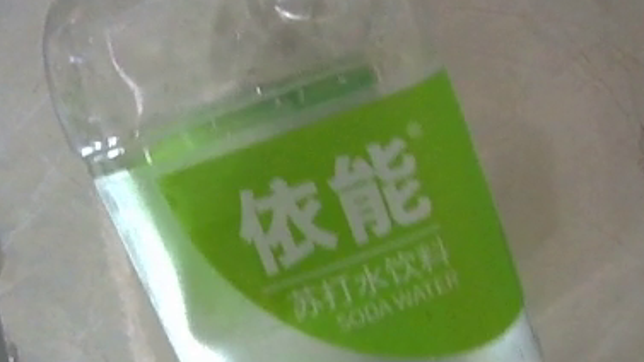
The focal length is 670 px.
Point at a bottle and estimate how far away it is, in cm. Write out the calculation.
Location: (257, 99)
Endpoints: (130, 254), (459, 110)
Span in the image = sqrt((459 - 130)**2 + (254 - 110)**2) = 359 px
True span ~ 5.1 cm
Distance = focal length * true span / span in the image = 670 * 5.1 / 359 = 9.5 cm
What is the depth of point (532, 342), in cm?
10.9
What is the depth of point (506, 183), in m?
0.151
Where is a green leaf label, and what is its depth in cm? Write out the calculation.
Location: (351, 222)
Endpoints: (240, 290), (490, 198)
Span in the image = sqrt((490 - 240)**2 + (290 - 198)**2) = 266 px
True span ~ 3.9 cm
Distance = focal length * true span / span in the image = 670 * 3.9 / 266 = 9.8 cm
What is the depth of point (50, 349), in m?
0.149
